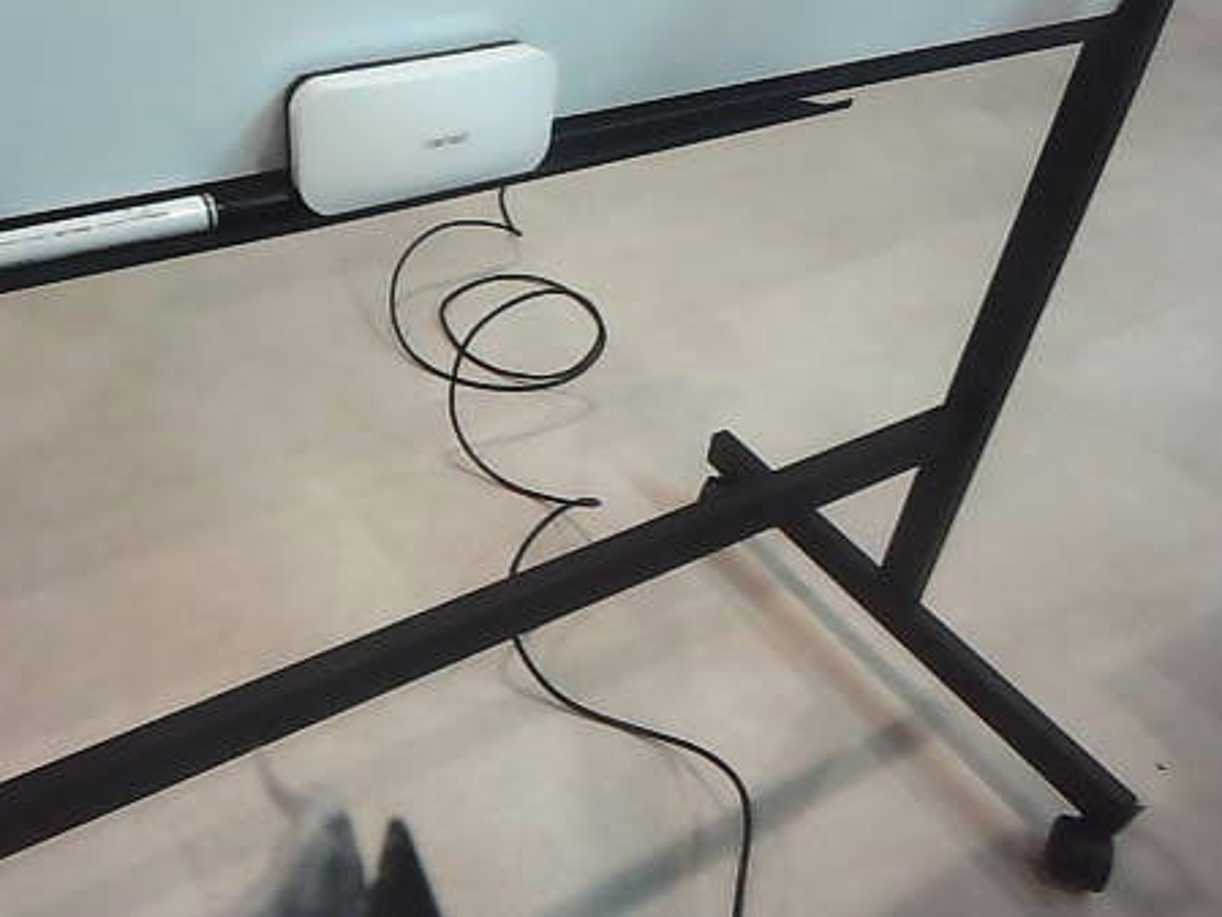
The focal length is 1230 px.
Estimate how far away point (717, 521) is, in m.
0.899
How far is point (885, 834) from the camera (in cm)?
108.8
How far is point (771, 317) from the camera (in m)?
1.739
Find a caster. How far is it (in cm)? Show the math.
Location: (1076, 850)
Edge pixels: (1077, 817), (1077, 891)
Apparent size = 891 - 817 = 74 px
Real size ≈ 6.2 cm
Depth = focal length · real size / apparent size = 1230 · 6.2 / 74 = 103.1 cm
